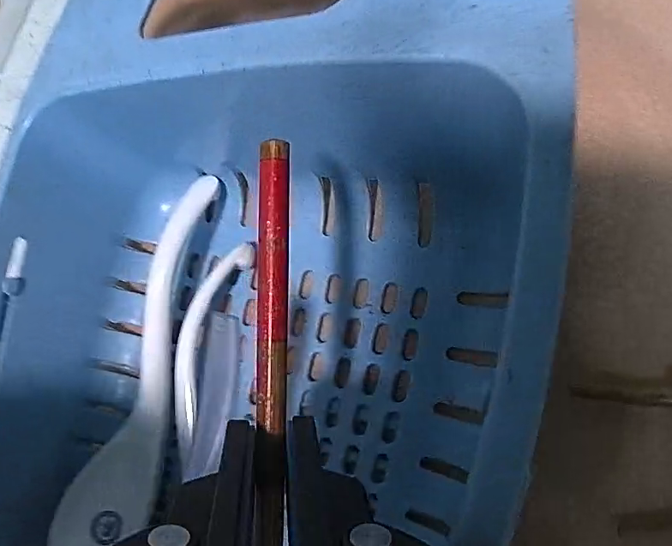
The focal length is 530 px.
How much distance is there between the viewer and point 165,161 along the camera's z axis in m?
0.189

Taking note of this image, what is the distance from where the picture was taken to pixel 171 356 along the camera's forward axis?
0.187 m

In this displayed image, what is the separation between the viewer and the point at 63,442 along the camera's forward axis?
0.188 meters

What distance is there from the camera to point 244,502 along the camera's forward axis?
9.0cm

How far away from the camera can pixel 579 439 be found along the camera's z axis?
0.124 meters

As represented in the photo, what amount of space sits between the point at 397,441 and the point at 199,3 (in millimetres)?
147

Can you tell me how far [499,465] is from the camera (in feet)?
0.273

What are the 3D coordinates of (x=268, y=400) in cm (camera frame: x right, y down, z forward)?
(-1.5, 2.9, 11.6)

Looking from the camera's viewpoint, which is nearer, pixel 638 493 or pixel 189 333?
pixel 638 493

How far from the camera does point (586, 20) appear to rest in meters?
0.147

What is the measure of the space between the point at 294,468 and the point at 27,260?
5.23 inches

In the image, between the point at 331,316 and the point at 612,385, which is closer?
the point at 612,385

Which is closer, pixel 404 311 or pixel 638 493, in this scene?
pixel 638 493

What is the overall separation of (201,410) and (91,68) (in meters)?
0.125

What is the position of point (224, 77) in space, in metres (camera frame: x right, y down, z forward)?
(-0.028, -0.051, 0.130)

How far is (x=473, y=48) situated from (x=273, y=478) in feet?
0.336

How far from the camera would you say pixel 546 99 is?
9.2cm

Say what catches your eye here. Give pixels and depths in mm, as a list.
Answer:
- red-topped chopstick (272,252): 116 mm
